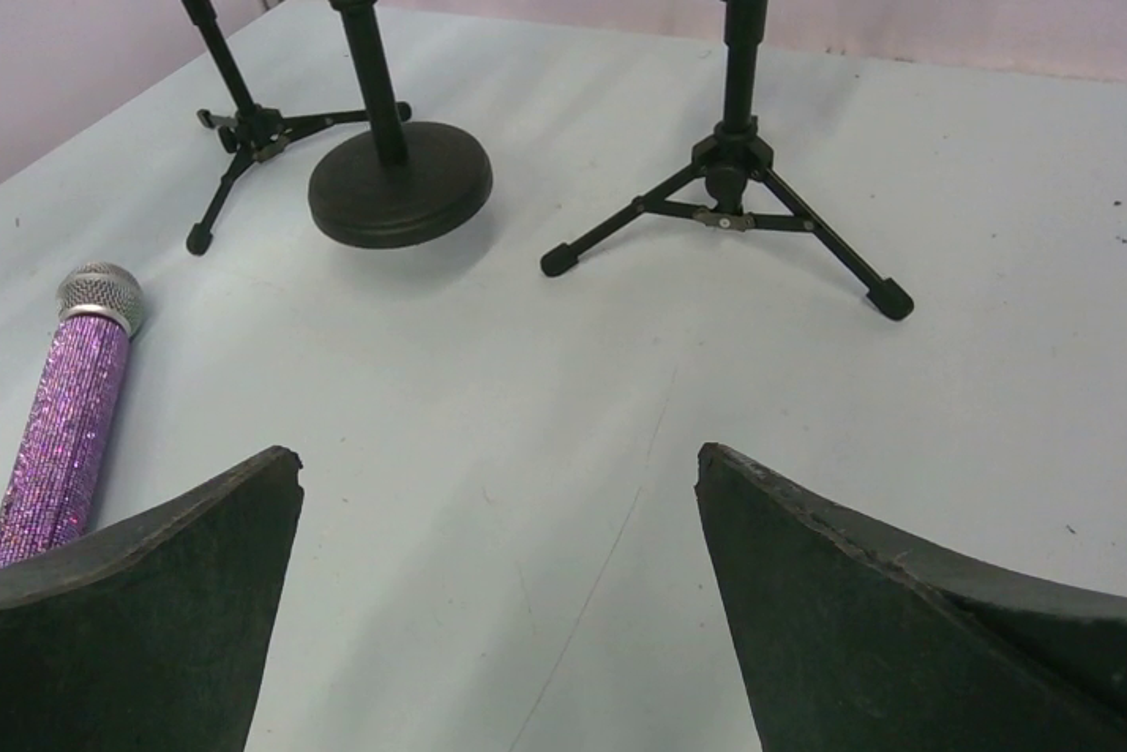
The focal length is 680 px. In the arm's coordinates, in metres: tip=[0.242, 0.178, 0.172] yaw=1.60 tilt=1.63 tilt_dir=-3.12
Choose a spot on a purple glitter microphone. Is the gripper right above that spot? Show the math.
Purple glitter microphone: pixel (59, 458)
Spot straight below the gripper: (577, 696)
Offset right in the image ≈ -0.254 m
Offset up in the image ≈ 0.117 m
Image right, in the arm's axes = (cos(yaw), sin(yaw)) = (cos(1.60), sin(1.60)) = (-0.029, 1.000)
Image up, in the arm's axes = (-sin(yaw), cos(yaw)) = (-1.000, -0.029)
Move = offset right × image right + offset up × image up = -0.254 × (-0.029, 1.000) + 0.117 × (-1.000, -0.029) = (-0.110, -0.257) m
Goal = tip + move = (0.242, 0.178) + (-0.110, -0.257) = (0.132, -0.079) m
Length of the move = √((-0.110)² + (-0.257)²) = 0.280 m
Lined up (within 0.02 m)? 0.280 ≥ 0.02, so no
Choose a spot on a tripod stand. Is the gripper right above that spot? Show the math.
Tripod stand: pixel (733, 157)
Spot straight below the gripper: (577, 696)
Offset right in the image ≈ 0.110 m
Offset up in the image ≈ 0.246 m
Image right, in the arm's axes = (cos(yaw), sin(yaw)) = (cos(1.60), sin(1.60)) = (-0.029, 1.000)
Image up, in the arm's axes = (-sin(yaw), cos(yaw)) = (-1.000, -0.029)
Move = offset right × image right + offset up × image up = 0.110 × (-0.029, 1.000) + 0.246 × (-1.000, -0.029) = (-0.249, 0.103) m
Goal = tip + move = (0.242, 0.178) + (-0.249, 0.103) = (-0.007, 0.281) m
Length of the move = √((-0.249)² + 0.103²) = 0.269 m
Lined up (within 0.02 m)? 0.269 ≥ 0.02, so no
